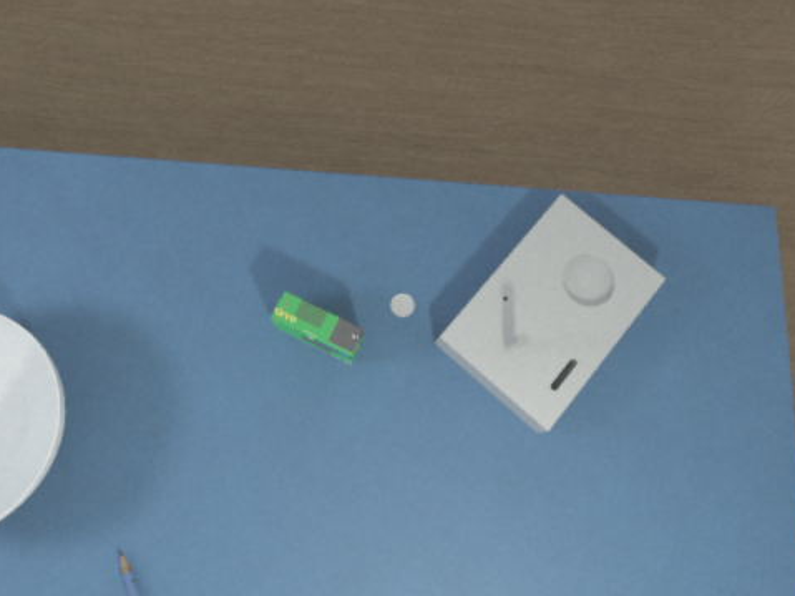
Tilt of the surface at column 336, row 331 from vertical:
90°
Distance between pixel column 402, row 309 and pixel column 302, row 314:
10 cm
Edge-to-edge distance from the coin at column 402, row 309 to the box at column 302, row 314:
4 cm
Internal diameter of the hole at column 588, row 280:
5 cm
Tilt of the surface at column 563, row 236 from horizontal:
0°
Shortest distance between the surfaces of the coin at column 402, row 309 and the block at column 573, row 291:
3 cm
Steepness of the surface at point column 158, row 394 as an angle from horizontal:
0°
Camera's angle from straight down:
12°
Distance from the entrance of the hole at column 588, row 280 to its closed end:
1 cm
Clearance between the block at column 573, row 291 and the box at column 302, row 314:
6 cm
